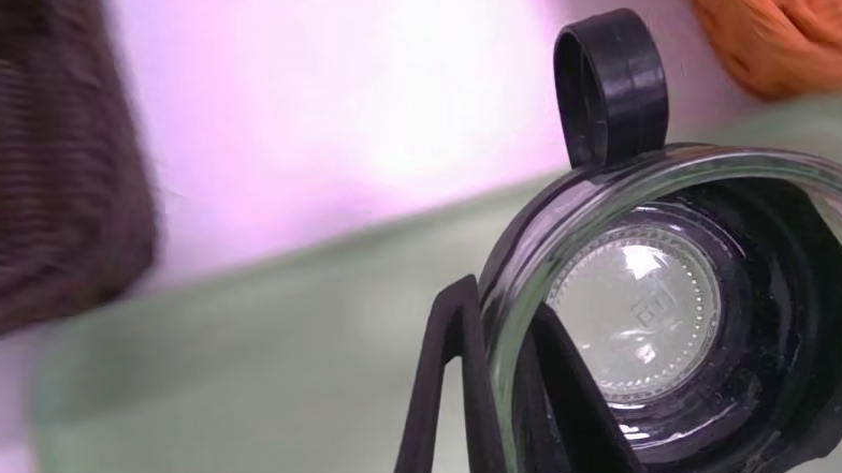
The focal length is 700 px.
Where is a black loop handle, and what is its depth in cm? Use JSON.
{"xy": [609, 71], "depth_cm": 11.0}
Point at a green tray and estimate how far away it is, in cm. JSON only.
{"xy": [218, 409], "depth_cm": 28.8}
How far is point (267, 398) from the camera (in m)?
0.29
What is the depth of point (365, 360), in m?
0.29
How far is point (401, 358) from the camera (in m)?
0.29
